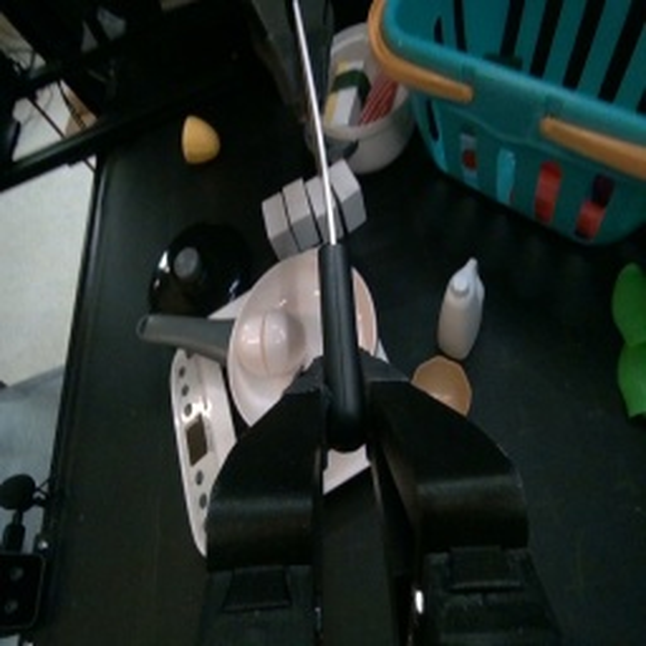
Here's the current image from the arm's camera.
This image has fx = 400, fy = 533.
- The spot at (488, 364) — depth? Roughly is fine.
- approximately 32 cm
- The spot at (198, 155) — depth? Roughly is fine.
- approximately 49 cm
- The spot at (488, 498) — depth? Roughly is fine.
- approximately 7 cm
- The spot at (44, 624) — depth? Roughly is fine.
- approximately 32 cm
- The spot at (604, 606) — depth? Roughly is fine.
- approximately 24 cm
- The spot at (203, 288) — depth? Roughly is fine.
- approximately 40 cm
